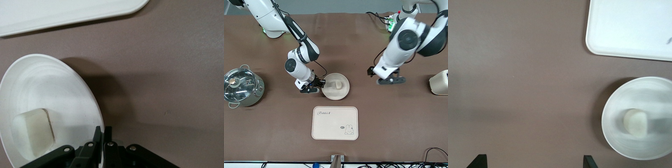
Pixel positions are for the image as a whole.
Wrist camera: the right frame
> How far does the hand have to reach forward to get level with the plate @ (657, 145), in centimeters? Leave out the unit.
24.3
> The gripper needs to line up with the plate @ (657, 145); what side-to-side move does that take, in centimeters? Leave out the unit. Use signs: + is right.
29.6
